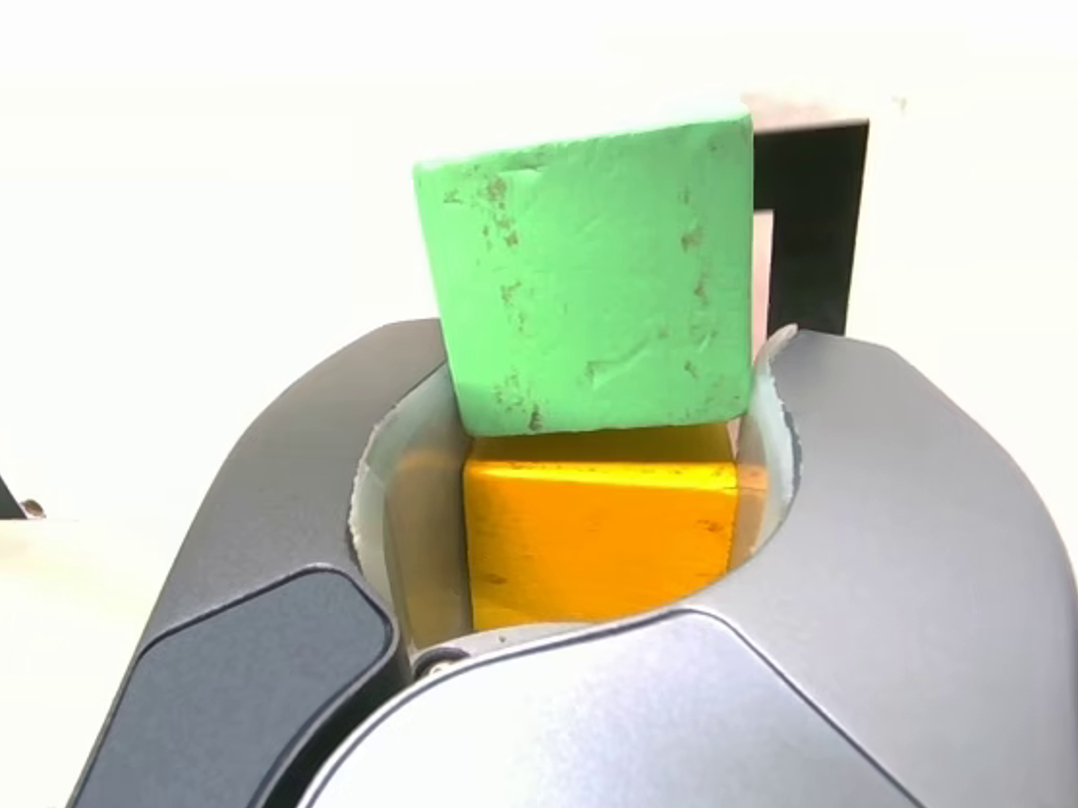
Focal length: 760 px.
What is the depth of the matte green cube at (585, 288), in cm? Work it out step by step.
True size: about 3.7 cm
Opposite edges: (442, 315), (749, 258)
Size in the image = sqrt((749 - 442)^2 + (315 - 258)^2) = 312 px
Depth = focal length * true size / size in the image = 760 * 3.7 / 312 = 9.0 cm
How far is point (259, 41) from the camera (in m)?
0.17
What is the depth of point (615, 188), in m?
0.09
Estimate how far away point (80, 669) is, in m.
0.32
